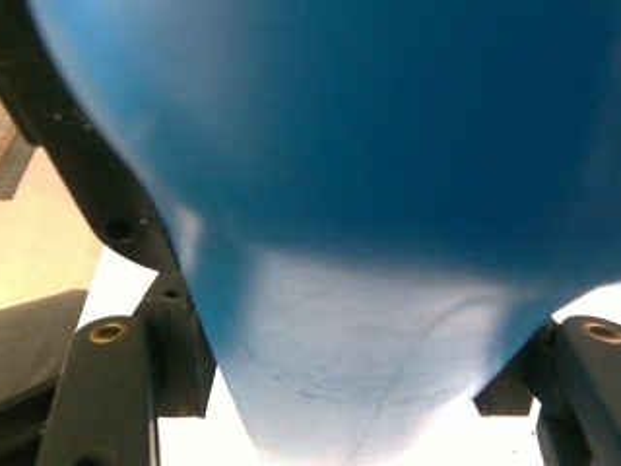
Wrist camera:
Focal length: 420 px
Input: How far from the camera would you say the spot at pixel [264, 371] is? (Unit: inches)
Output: Roughly 2.8 inches from the viewpoint.
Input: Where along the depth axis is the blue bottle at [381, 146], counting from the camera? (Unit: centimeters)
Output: About 3.7 centimeters from the camera.
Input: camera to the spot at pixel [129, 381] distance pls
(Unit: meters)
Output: Looks like 0.059 meters.
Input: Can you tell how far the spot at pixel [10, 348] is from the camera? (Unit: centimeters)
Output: Close to 36.1 centimeters.
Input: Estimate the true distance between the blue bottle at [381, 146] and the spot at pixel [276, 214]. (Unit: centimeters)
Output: 1.2 centimeters or so.
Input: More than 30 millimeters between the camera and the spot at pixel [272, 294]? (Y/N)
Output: Y
